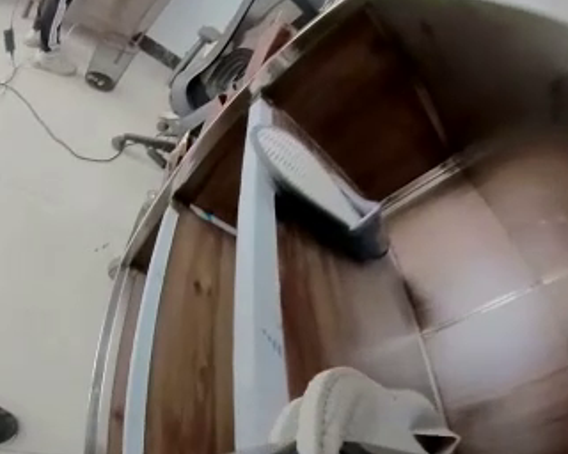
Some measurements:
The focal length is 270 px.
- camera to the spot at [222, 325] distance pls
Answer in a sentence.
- I'd say 0.512 m.
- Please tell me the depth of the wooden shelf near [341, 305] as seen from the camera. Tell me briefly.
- Roughly 0.280 m from the viewpoint.
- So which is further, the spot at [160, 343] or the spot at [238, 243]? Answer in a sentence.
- The spot at [160, 343] is farther.
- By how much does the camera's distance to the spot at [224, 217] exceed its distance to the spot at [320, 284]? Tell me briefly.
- Just about 0.415 m.
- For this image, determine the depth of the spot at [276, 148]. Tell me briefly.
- Maybe 0.275 m.
